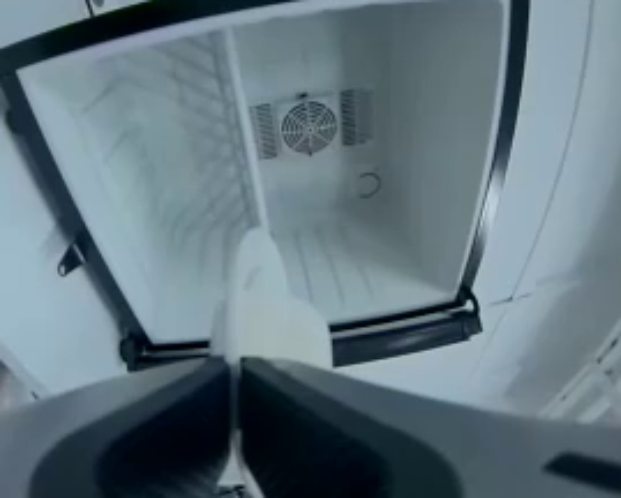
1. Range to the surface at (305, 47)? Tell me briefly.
From the viewpoint of this photo, the surface at (305, 47) is 414mm away.
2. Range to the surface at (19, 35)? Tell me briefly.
From the viewpoint of this photo, the surface at (19, 35) is 235mm away.
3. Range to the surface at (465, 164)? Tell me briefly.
From the viewpoint of this photo, the surface at (465, 164) is 371mm away.
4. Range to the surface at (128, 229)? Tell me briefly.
From the viewpoint of this photo, the surface at (128, 229) is 373mm away.
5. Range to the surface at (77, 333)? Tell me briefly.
From the viewpoint of this photo, the surface at (77, 333) is 329mm away.
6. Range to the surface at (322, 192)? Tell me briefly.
From the viewpoint of this photo, the surface at (322, 192) is 574mm away.
